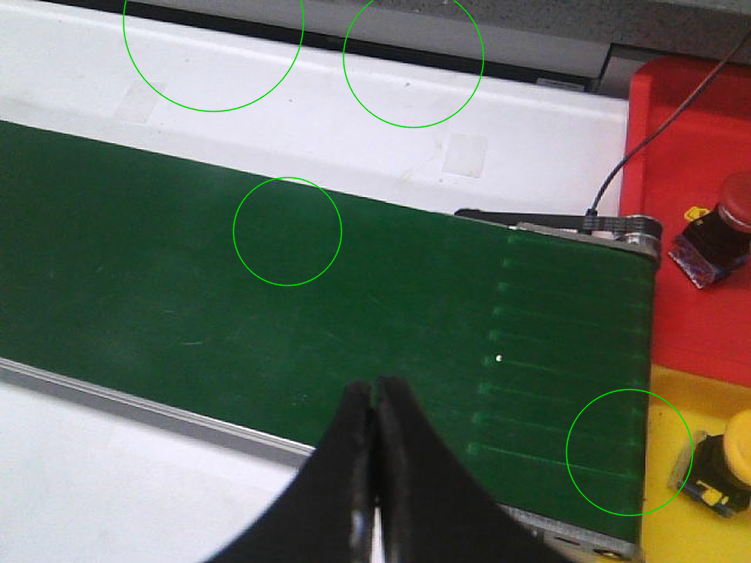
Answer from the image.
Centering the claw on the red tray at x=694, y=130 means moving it 9.6 in to the right and 0.5 in up.
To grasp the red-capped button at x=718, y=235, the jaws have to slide right.
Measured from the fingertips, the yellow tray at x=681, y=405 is 11.5 in away.
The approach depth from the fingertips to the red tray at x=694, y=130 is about 14.3 in.
